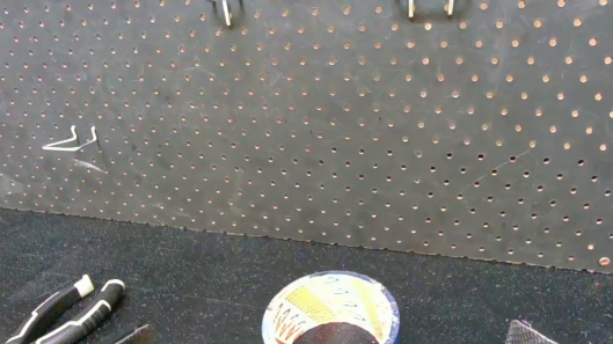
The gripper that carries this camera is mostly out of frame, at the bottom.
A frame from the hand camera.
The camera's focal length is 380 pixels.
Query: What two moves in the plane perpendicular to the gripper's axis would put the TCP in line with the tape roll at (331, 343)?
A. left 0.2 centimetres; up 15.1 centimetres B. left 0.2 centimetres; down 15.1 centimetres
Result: B. left 0.2 centimetres; down 15.1 centimetres
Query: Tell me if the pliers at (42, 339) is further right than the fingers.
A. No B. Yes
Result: A. No
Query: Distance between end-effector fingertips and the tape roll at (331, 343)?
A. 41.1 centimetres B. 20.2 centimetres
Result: B. 20.2 centimetres
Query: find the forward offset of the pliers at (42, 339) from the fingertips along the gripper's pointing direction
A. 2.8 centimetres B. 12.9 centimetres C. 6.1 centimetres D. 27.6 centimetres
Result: B. 12.9 centimetres
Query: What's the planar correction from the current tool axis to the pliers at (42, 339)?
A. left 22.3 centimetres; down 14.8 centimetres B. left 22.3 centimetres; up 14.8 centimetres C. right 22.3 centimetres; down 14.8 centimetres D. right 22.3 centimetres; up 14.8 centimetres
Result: A. left 22.3 centimetres; down 14.8 centimetres
